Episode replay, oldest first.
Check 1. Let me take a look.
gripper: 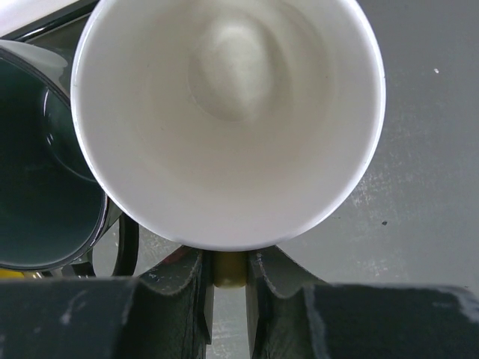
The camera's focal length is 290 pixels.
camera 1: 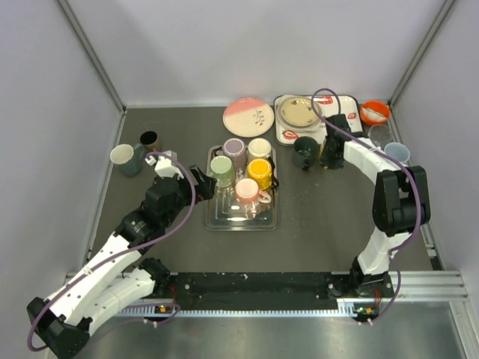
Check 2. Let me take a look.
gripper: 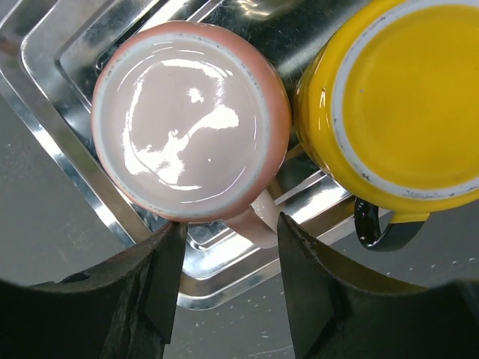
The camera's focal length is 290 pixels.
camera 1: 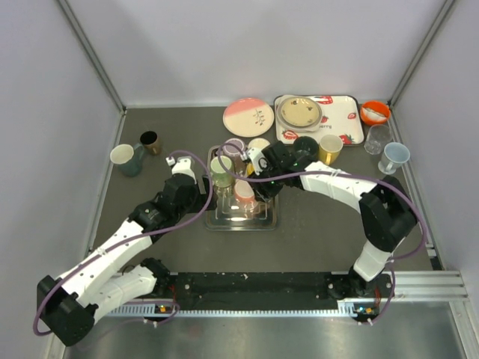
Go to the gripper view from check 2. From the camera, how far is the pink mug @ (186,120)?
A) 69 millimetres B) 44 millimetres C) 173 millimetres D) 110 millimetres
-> D
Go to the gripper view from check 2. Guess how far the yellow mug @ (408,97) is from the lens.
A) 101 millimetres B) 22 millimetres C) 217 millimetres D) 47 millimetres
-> A
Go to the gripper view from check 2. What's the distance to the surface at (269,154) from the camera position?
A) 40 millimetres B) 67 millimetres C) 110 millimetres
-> C
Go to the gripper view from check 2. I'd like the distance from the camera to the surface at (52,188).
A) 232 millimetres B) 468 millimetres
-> A
